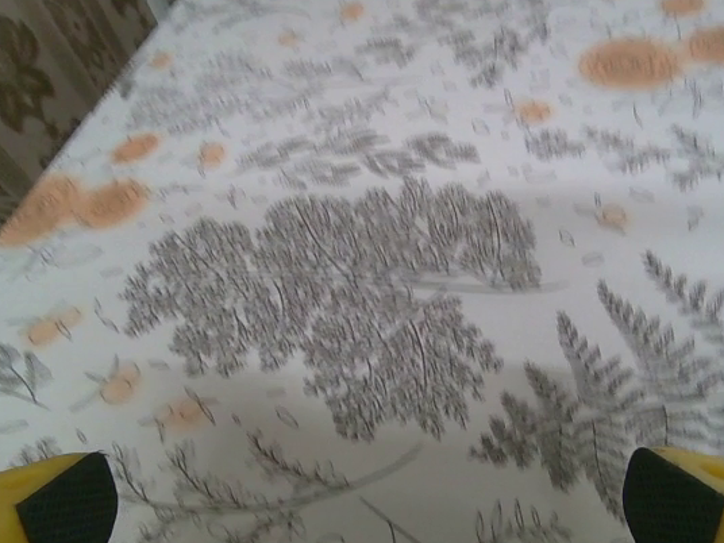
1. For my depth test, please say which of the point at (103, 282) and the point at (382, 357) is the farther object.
point at (103, 282)
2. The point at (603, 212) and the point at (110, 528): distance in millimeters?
175
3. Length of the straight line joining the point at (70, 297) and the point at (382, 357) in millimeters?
130
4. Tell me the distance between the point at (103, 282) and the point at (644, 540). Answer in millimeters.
199
